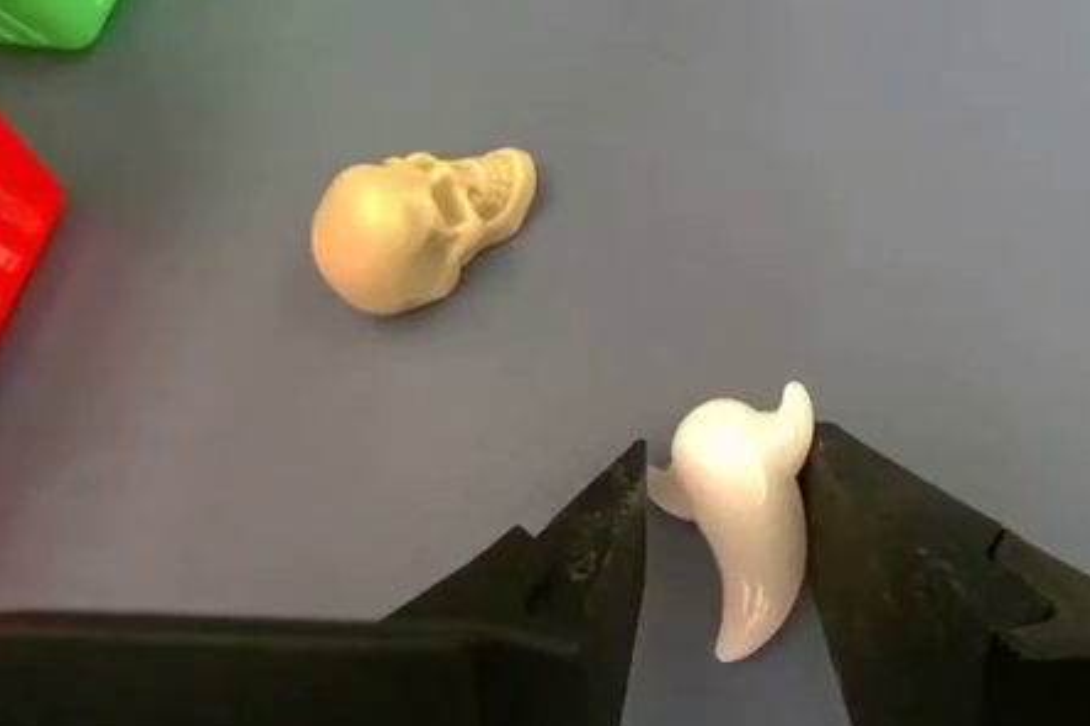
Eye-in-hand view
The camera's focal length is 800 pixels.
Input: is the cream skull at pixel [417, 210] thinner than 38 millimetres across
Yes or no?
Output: yes
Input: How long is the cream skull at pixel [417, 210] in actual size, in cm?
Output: 3.2 centimetres
